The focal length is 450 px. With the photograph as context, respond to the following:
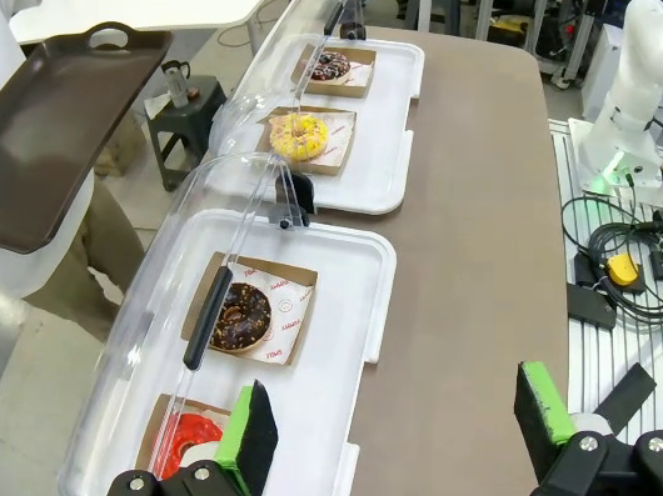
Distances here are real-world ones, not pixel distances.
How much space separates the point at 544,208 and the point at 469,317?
0.239 metres

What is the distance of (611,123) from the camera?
30.44 inches

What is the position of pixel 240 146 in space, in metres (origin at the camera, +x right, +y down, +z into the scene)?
(-0.109, -0.121, 0.528)

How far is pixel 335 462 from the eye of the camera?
1.534 feet

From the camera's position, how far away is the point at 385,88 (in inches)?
32.07

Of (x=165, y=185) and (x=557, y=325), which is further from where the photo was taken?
(x=165, y=185)

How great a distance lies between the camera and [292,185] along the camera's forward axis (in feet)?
1.892

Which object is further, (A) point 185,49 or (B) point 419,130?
(A) point 185,49

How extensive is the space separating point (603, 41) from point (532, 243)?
176.7cm

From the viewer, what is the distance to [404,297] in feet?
1.919

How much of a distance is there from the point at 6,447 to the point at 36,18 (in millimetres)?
1591

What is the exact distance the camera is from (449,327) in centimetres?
55.8

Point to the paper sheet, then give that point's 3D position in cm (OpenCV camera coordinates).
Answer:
(285,309), at (-5.9, 7.8, 57.4)

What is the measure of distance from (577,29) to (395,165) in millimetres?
2090

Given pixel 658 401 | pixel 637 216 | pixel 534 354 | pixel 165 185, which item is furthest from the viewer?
pixel 165 185

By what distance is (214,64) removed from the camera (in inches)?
97.02

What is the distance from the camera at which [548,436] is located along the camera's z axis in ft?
0.316

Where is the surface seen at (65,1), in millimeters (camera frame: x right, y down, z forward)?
(-1004, -913, 1307)

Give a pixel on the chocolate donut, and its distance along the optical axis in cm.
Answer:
(240, 315), 54.6 cm
